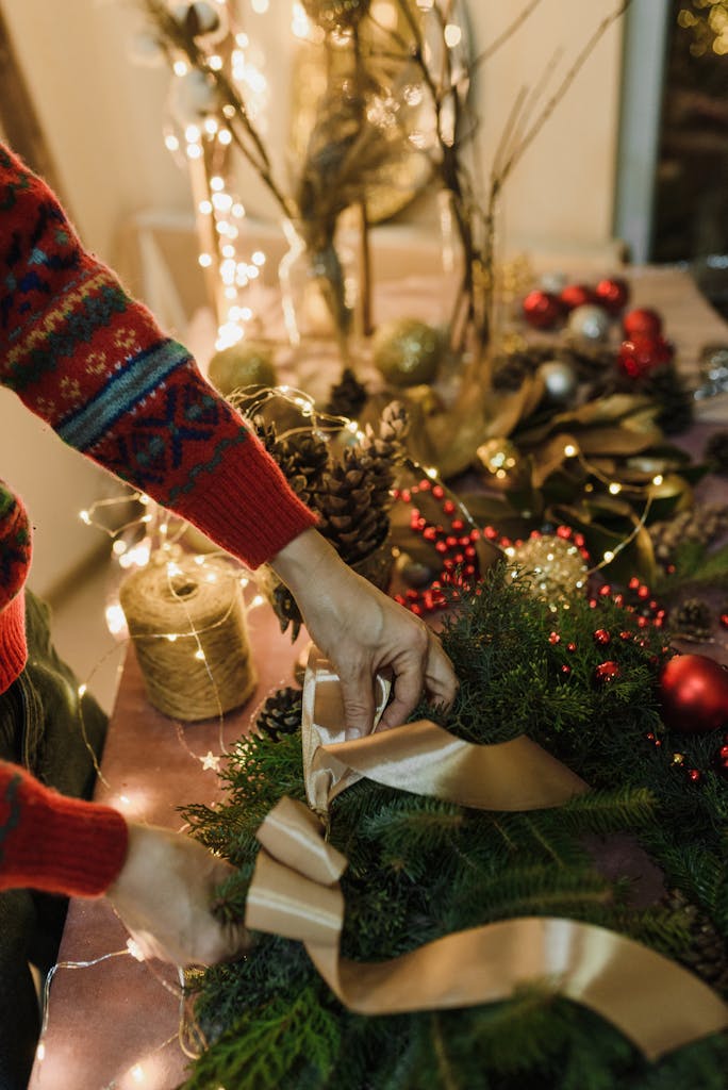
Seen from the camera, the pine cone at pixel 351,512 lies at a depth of 110 centimeters.
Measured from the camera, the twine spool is 113 centimeters away.
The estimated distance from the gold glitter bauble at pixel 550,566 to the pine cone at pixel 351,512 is 21 centimeters.
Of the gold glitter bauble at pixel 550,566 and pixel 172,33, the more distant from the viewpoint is pixel 172,33.
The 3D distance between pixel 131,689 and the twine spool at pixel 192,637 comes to 14 centimeters.
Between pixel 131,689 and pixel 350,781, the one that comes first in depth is pixel 350,781.
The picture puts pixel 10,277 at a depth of 96 centimeters.
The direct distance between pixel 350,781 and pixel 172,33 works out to 100 centimeters.
